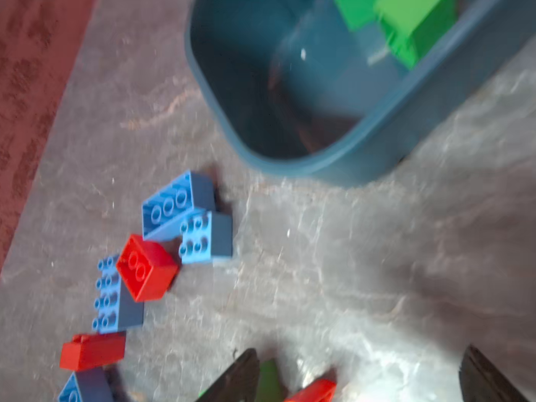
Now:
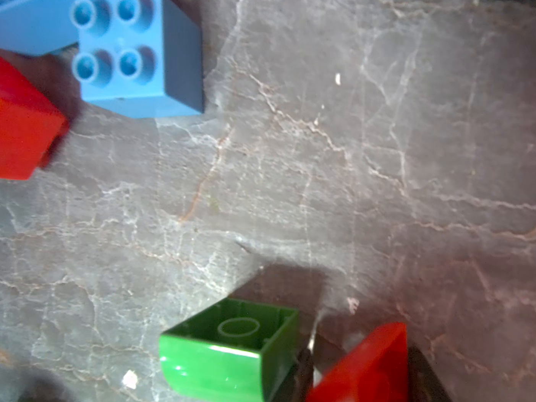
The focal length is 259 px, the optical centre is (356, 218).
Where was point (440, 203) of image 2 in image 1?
[340, 297]
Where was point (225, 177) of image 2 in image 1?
[240, 290]
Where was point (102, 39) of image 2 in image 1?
[189, 235]
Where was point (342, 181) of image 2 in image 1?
[292, 288]
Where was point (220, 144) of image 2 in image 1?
[238, 272]
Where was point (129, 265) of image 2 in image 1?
[197, 343]
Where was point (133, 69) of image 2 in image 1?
[198, 248]
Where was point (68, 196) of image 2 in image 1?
[176, 305]
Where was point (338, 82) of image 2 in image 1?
[288, 234]
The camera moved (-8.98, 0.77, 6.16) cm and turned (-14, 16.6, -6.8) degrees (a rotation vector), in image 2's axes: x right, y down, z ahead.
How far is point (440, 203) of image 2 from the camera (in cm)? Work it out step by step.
Same point in image 1: (340, 297)
Lens distortion: small
With the camera's turn undone = (340, 297) rotated by (14, -16.6, 6.8) degrees = (257, 227)
Disparity in x = 257 - 440 = -183 px
Pixels from centre = 257 - 356 = -99 px
Depth = (focal length * move right - pixels from centre * move ahead) / disparity = (259 * (-8.98) - (-99) * 6.16) / (-183) = (-2325.82 - (-609.84)) / (-183) = -1715.98 / (-183) = 9.4 cm
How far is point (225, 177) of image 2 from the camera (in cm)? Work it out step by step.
Same point in image 1: (240, 290)
Lens distortion: small
With the camera's turn undone = (240, 290) rotated by (14, -16.6, 6.8) degrees = (134, 211)
Disparity in x = 134 - 225 = -91 px
Pixels from centre = 134 - 356 = -222 px
Depth = (focal length * move right - pixels from centre * move ahead) / disparity = (259 * (-8.98) - (-222) * 6.16) / (-91) = (-2325.82 - (-1367.52)) / (-91) = -958.3 / (-91) = 10.5 cm
